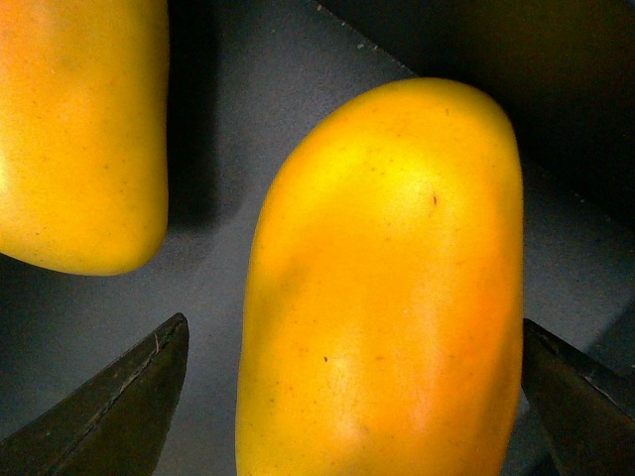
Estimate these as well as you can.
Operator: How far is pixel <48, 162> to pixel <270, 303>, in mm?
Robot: 57
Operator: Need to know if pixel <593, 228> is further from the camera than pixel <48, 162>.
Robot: Yes.
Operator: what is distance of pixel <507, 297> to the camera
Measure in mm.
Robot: 71
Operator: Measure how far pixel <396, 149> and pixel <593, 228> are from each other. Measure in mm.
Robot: 82
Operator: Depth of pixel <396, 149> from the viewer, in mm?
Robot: 68
